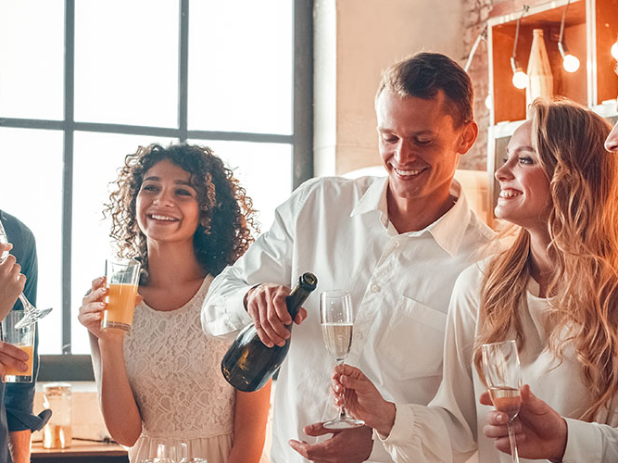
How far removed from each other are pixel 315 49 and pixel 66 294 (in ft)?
6.19

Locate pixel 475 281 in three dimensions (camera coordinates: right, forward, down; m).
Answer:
(0.36, 2.12, 0.11)

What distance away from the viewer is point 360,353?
7.58 feet

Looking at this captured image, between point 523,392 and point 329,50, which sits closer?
point 523,392

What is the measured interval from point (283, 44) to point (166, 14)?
0.68 metres

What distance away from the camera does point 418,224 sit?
240 centimetres

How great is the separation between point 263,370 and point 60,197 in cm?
292

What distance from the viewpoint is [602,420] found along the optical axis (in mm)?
1904

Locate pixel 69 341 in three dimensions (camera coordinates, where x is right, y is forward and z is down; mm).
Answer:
(-1188, 4926, 545)

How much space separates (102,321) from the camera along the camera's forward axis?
2.47 meters

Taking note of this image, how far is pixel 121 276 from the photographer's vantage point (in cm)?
243

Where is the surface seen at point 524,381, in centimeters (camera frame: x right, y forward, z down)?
(43, 201, 30)

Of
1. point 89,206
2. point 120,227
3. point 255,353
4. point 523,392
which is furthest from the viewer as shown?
point 89,206

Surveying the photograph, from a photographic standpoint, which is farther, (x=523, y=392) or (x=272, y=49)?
(x=272, y=49)

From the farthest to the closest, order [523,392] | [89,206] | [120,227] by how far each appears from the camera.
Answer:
[89,206] > [120,227] > [523,392]

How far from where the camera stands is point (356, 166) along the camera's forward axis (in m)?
5.24

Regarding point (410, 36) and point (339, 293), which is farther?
point (410, 36)

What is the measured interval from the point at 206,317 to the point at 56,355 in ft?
8.36

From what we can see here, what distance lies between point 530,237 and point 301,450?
2.22ft

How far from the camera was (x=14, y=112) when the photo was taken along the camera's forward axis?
486cm

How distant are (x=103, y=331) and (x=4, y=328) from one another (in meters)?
0.35

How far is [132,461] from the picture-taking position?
2741mm

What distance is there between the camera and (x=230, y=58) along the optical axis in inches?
210
